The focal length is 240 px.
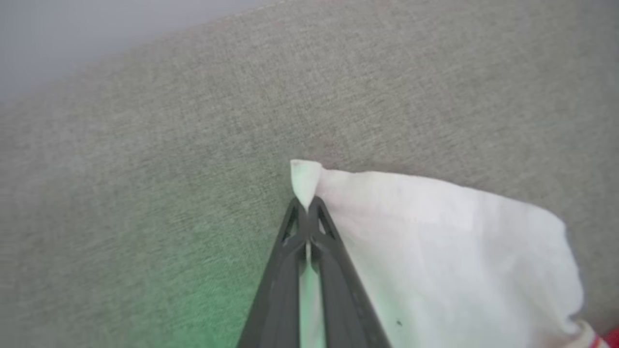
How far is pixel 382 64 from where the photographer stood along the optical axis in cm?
13.7

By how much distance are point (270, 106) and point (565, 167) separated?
6.66 inches

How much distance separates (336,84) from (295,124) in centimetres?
3.4

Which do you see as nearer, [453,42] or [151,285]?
[151,285]

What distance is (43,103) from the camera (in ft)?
0.395

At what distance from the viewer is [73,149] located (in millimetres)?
117

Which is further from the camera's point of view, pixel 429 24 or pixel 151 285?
pixel 429 24

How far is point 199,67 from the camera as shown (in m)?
0.129

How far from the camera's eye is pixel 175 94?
0.126 metres

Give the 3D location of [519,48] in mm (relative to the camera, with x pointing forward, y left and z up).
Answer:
(141, -133, 73)

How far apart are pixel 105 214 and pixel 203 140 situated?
59mm

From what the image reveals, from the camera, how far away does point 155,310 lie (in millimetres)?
106

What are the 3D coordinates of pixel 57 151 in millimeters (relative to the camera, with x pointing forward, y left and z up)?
(117, 128, 7)

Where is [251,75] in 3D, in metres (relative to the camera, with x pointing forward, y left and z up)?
(0.131, 0.031, 0.050)

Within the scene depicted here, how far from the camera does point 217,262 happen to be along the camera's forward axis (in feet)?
0.365

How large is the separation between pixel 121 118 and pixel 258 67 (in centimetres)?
7.7

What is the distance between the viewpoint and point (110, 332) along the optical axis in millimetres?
104

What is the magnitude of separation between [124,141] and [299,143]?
0.091 meters

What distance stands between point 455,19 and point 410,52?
0.130ft

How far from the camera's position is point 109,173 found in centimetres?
11.7
